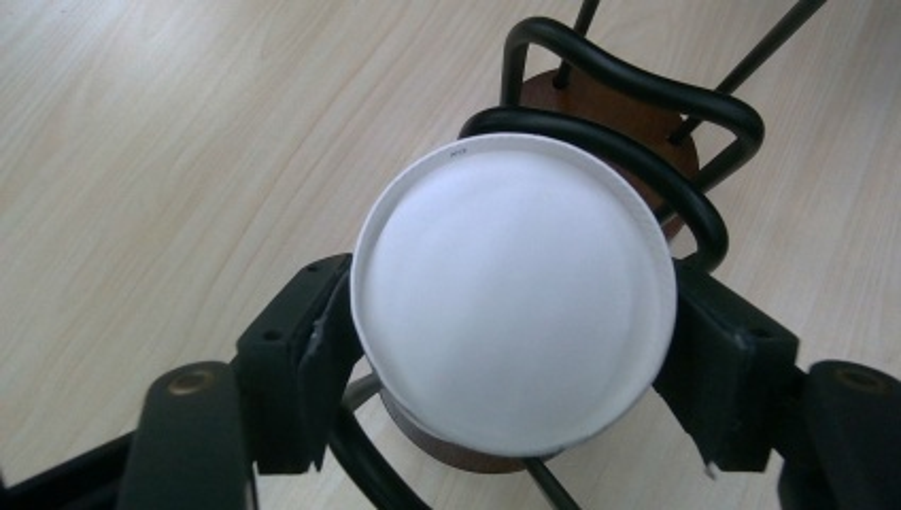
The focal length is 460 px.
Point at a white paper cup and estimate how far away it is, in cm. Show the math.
Location: (515, 279)
Opposite edges: (442, 150), (585, 437)
Apparent size = √((585 − 442)² + (437 − 150)²) = 321 px
Physical size ≈ 5.2 cm
Depth = focal length × physical size / apparent size = 460 × 5.2 / 321 = 7.5 cm
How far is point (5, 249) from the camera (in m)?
0.23
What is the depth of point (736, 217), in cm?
22.9
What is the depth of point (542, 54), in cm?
25.2
